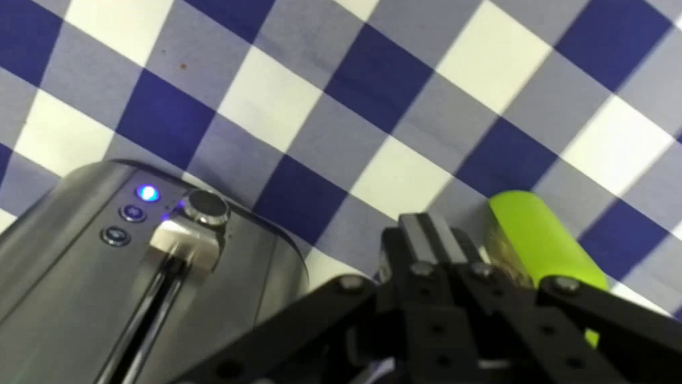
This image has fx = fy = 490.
Relative to the point at column 90, row 299, how far back does the point at column 39, row 133 sit, in centimeters? Format: JSON
Answer: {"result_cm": 9.8}
Relative to the point at column 153, row 267, how far back does the point at column 329, row 201 sit, in centimeters? Format: JSON
Answer: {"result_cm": 8.6}
Is the point at column 269, row 179 less than 10 centimeters out from the lens? Format: JSON
Answer: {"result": false}
In three-dimensional space, how far apart are the point at column 153, row 267 and the point at column 674, row 85, in centimeters? Format: JSON
Answer: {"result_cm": 26.9}
